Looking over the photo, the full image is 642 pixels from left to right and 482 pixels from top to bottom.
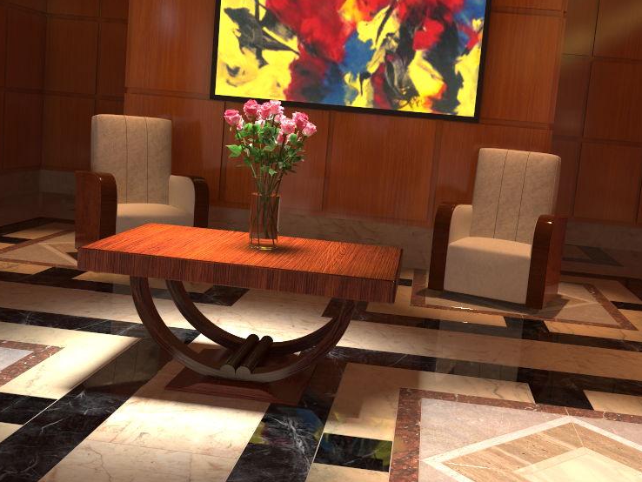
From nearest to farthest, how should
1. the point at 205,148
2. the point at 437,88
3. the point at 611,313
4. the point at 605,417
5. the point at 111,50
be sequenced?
the point at 605,417
the point at 611,313
the point at 437,88
the point at 205,148
the point at 111,50

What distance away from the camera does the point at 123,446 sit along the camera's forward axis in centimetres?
248

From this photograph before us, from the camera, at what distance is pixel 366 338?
3870mm

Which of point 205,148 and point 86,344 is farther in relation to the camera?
point 205,148

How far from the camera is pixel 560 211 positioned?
303 inches

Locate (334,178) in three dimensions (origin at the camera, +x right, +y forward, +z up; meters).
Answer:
(0.10, 5.78, 0.47)

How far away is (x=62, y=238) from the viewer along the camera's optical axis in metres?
5.87

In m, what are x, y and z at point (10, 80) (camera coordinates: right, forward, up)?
(-3.03, 7.63, 1.57)

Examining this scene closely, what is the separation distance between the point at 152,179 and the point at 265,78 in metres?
1.11

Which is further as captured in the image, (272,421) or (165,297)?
(165,297)

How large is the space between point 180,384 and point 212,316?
3.49 feet

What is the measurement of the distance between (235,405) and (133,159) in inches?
114

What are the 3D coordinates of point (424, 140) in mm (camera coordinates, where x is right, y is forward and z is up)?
(761, 5639, 741)

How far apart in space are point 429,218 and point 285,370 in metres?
3.01

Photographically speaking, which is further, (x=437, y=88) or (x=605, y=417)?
(x=437, y=88)

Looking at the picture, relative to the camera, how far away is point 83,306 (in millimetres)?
4060

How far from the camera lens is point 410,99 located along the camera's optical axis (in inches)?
218

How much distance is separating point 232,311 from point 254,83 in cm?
214

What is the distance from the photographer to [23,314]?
12.6 ft

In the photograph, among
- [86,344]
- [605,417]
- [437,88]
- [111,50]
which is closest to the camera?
[605,417]

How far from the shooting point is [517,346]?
155 inches

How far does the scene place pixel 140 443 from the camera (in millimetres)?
2515

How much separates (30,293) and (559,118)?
5374mm
